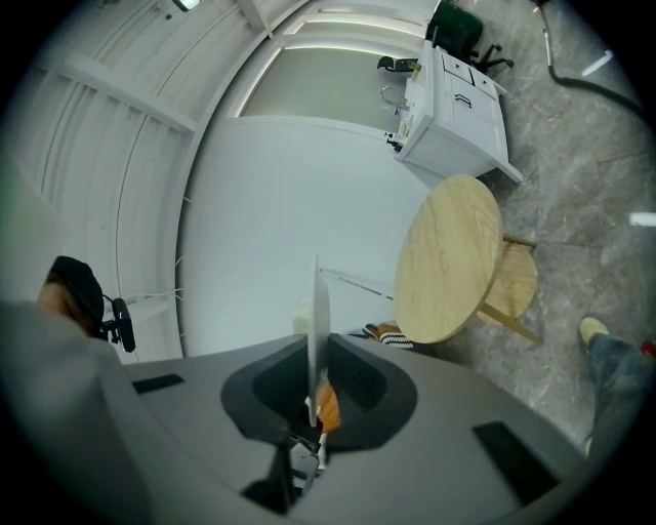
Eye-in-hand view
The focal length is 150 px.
Need the camera-distance difference: pixel x=330, y=174 minus the table at pixel x=451, y=261.
Answer:
69.2 centimetres
Guess how far pixel x=247, y=304 is from the lens.
Answer:
128.1 centimetres
What's the spatial distance between pixel x=336, y=189 and the table at pixel x=451, y=261?
Answer:
91.4 centimetres
What distance is pixel x=289, y=154 from the camera at?
Answer:
105.2 centimetres
Say whether pixel x=356, y=233 is located less than 60 centimetres from the camera that shot this. Reply YES or NO.
Answer:
NO
distance camera pixel x=187, y=213
Answer:
122.4 centimetres
I'd like the distance from the camera to pixel x=336, y=189.
Answer:
106.2 centimetres
